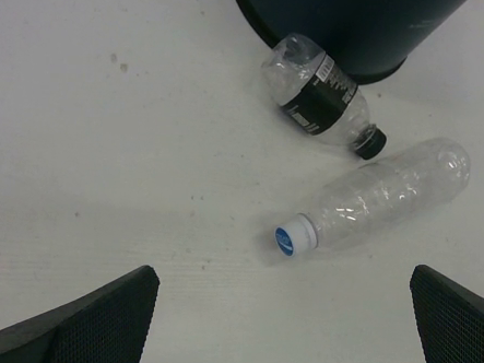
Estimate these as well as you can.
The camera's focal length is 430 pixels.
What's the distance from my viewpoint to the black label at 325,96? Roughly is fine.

36 centimetres

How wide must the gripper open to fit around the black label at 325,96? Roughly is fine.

4 centimetres

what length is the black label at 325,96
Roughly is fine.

6 centimetres

